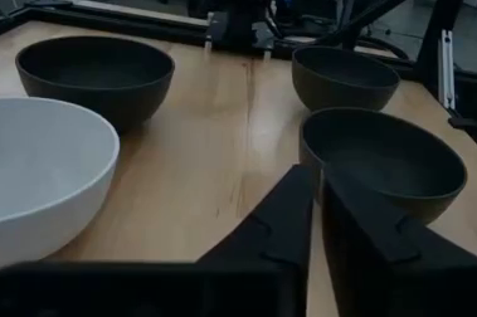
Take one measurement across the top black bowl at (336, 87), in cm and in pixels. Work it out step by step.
Real span ≈ 15.0 cm
Edge pixels: (292, 78), (399, 78)
Span in the image = 399 − 292 = 107 px
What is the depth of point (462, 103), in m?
0.802
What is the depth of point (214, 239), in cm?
32.9
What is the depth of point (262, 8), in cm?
73.0
